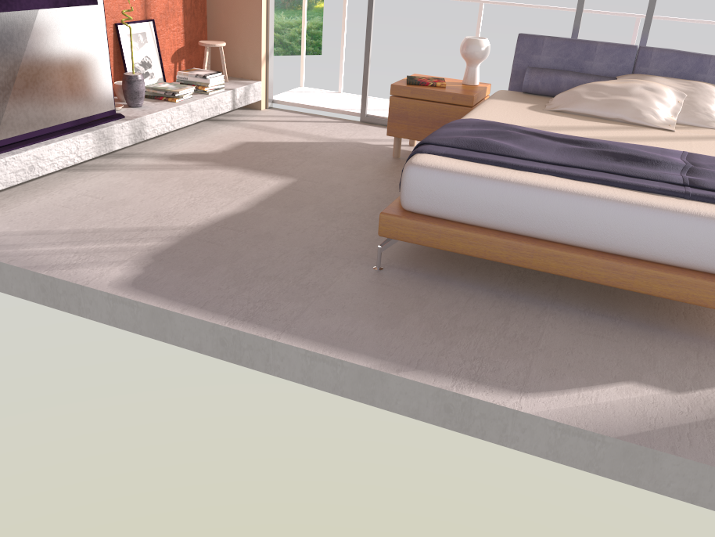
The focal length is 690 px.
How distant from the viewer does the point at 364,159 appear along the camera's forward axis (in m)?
5.28

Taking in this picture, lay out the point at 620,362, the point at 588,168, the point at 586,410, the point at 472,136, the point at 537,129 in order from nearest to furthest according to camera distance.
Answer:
the point at 586,410 → the point at 620,362 → the point at 588,168 → the point at 472,136 → the point at 537,129

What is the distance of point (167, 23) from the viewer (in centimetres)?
586

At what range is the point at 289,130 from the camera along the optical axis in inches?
233

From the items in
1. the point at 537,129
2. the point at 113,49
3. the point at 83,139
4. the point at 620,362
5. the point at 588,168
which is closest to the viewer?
the point at 620,362

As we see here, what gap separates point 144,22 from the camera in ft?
18.3

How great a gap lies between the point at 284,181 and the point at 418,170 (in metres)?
1.60

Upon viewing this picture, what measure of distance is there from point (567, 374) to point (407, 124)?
2.85 metres

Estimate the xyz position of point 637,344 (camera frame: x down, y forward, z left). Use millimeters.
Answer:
(327, 3032, -1216)

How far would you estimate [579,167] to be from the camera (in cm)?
336

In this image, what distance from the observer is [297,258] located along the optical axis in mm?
3590

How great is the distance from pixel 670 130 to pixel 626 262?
1.65 meters

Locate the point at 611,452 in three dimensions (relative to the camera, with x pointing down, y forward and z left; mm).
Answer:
(644, 2458, -892)

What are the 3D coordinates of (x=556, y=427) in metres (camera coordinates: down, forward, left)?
(0.57, 2.51, -0.71)

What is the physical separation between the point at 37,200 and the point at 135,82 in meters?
1.40

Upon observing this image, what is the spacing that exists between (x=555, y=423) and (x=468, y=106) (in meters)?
2.98

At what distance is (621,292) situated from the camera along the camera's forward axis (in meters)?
3.48

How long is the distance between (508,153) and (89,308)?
2.15 metres

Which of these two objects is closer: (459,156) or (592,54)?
(459,156)

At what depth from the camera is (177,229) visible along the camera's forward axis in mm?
3829

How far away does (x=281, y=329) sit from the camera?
2.94 metres

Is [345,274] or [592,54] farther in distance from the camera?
[592,54]

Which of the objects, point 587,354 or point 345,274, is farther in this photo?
point 345,274
